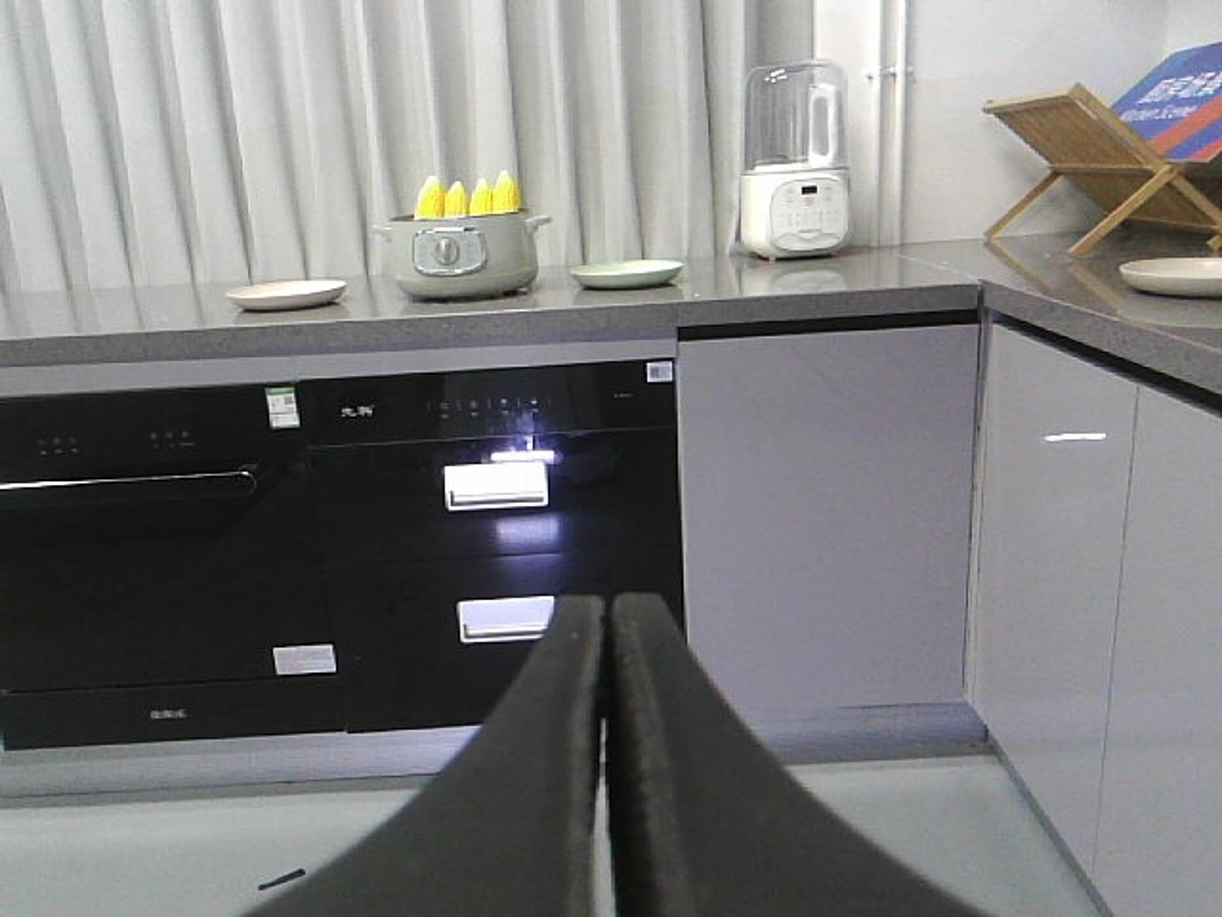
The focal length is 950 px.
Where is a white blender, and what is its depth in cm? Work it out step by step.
Position in the image: (795, 165)
Endpoints: (743, 159), (846, 159)
Span in pixels = 846 - 743 = 103 px
Physical span ~ 21.4 cm
Depth = focal length * physical span / span in pixels = 950 * 21.4 / 103 = 197.4 cm
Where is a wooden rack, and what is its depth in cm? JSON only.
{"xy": [1108, 165], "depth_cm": 165.7}
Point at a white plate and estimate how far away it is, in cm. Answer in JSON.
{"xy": [1173, 277], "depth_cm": 115.7}
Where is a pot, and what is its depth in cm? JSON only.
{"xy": [459, 256], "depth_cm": 150.7}
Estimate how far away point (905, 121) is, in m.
1.959
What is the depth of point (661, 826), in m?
0.071
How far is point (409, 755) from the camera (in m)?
1.678
